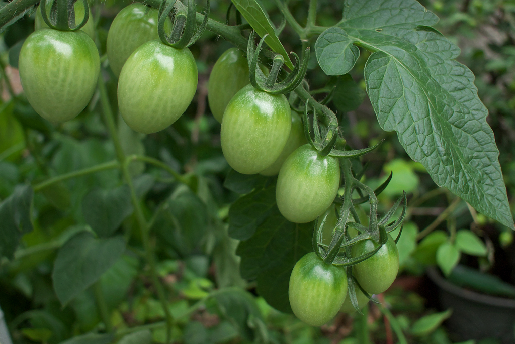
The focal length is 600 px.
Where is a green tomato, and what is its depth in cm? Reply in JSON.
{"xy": [156, 86], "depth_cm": 23.6}
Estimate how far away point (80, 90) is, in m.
0.245
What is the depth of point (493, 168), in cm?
24.4
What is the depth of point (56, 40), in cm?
23.7
